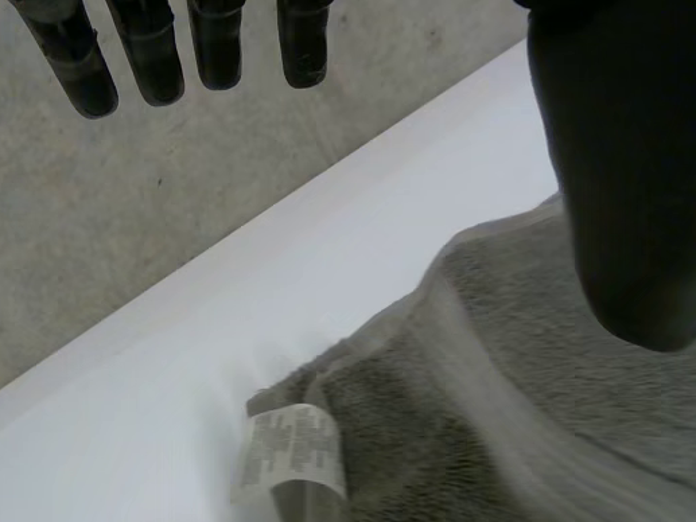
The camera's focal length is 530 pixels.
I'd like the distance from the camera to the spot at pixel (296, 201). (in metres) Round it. 0.64
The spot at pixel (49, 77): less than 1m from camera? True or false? true
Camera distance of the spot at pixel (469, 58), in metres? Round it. 0.77
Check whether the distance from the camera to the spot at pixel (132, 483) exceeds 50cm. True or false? false
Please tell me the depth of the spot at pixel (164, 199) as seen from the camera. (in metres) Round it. 0.62
